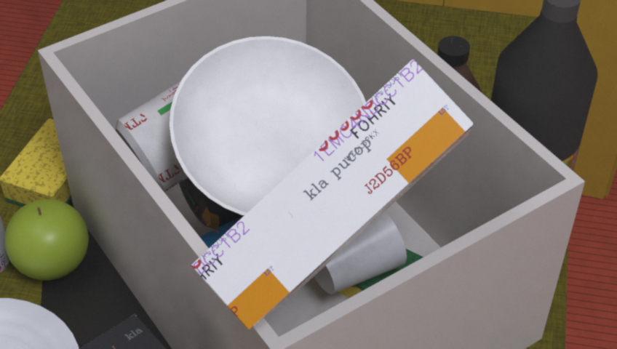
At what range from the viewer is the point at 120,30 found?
1016 millimetres

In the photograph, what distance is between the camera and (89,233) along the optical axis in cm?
112.5

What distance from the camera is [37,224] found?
40.79 inches

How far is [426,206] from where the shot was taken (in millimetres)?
1100

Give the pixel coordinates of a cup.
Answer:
(364,257)

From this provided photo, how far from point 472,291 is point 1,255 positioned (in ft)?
1.572

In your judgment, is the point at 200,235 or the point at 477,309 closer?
the point at 477,309

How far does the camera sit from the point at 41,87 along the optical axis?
1.282 metres

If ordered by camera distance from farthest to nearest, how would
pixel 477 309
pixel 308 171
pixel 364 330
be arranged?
pixel 477 309 > pixel 364 330 > pixel 308 171

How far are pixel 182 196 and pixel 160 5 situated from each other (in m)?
0.223

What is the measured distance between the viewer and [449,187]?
1045mm

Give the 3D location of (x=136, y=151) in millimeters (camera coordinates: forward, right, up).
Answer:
(969, -154, 21)

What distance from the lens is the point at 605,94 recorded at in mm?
2117

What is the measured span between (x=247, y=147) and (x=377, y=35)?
178 mm

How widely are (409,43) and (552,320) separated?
30.4 centimetres

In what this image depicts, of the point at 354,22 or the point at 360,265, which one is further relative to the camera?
the point at 354,22

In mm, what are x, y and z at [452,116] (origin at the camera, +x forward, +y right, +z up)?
(717, 96, 38)

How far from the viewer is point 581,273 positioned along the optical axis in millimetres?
2177
